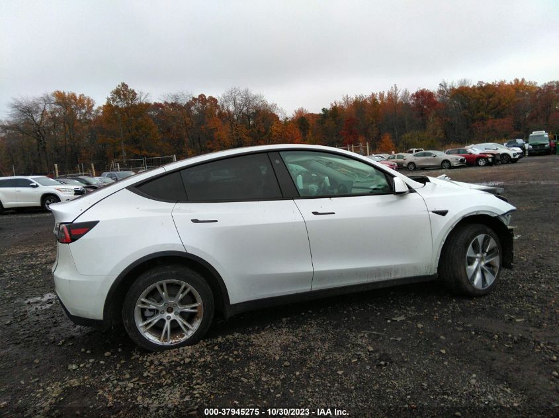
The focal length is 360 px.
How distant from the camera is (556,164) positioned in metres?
22.5

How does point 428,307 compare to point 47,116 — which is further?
point 47,116

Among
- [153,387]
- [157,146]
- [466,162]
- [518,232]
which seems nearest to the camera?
[153,387]

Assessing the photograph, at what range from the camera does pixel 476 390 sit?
2.34 m

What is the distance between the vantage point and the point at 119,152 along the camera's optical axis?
2172 inches

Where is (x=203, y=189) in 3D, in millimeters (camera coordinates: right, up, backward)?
(-654, 171, -3129)

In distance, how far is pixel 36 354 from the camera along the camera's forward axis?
3.12 metres

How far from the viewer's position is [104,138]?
2163 inches

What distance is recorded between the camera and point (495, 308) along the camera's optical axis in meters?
3.45

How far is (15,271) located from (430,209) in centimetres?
630

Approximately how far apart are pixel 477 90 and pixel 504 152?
47.5 meters

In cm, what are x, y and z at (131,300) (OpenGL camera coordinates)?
(-115, -71, -284)

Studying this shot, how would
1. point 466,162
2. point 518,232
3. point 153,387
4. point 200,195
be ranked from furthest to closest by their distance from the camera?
point 466,162 → point 518,232 → point 200,195 → point 153,387

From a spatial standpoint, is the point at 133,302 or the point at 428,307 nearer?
the point at 133,302

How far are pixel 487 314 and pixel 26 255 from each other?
7.66 meters

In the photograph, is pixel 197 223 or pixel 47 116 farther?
pixel 47 116

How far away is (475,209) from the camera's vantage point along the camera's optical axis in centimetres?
363

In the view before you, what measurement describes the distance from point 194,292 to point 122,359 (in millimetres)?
790

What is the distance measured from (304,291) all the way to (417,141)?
66.3 m

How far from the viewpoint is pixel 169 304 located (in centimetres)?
294

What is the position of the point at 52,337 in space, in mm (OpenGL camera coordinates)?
(-2151, -1217, -3453)

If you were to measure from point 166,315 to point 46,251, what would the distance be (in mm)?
5622

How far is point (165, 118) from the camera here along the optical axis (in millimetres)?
58750
